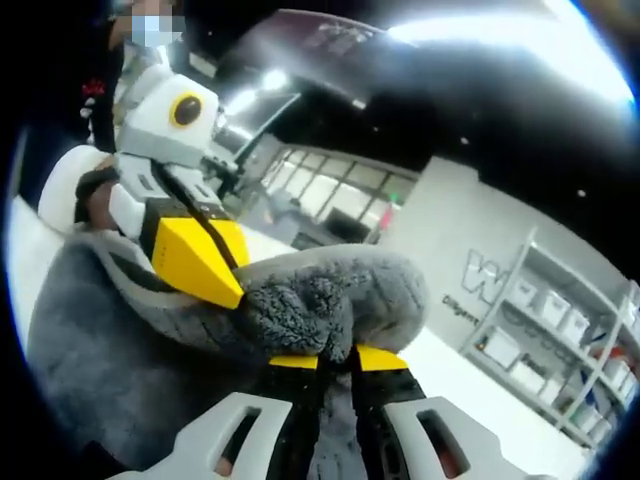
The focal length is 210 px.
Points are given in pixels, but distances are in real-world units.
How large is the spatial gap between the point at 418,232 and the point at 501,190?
1.363 meters

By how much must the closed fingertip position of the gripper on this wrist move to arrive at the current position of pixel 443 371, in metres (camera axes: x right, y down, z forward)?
(0.264, 0.251, 0.290)

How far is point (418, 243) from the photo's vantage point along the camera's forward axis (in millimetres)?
2605

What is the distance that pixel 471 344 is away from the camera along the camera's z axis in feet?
4.784

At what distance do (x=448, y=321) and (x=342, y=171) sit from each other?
375.7cm

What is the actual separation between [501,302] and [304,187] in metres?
4.776

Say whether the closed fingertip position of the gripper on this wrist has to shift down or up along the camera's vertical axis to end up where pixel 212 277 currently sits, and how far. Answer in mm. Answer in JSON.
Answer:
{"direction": "up", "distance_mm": 44}

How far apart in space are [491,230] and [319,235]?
2141 mm

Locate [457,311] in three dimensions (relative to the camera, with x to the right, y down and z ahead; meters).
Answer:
(1.457, 0.734, 2.129)

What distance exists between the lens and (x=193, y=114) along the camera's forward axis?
10.3cm

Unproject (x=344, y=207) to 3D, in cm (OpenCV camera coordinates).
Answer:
(22.5, -85.3, 431.2)

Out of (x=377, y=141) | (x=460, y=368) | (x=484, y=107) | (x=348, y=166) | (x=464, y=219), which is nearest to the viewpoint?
(x=460, y=368)

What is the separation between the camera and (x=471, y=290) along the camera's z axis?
6.895 ft

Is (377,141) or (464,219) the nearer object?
(464,219)

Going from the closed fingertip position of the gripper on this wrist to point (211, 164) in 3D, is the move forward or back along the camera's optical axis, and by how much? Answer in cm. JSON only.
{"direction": "forward", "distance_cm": 29.7}

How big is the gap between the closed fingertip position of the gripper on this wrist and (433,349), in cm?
59.1

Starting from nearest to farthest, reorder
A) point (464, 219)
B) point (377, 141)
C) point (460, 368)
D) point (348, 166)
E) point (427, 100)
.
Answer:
point (460, 368), point (427, 100), point (464, 219), point (377, 141), point (348, 166)

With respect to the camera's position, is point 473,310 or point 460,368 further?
point 473,310

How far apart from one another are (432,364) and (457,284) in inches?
85.91

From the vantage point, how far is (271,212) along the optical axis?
246.5cm

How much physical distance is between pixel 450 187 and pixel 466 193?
0.800 feet

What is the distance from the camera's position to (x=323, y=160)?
16.459 ft

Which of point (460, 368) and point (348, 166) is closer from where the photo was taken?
point (460, 368)

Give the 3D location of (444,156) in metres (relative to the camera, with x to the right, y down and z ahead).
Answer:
(1.647, -1.377, 2.644)

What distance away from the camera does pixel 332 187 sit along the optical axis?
4.649 metres

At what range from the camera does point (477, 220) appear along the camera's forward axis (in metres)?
2.246

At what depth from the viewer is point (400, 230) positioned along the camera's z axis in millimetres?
2783
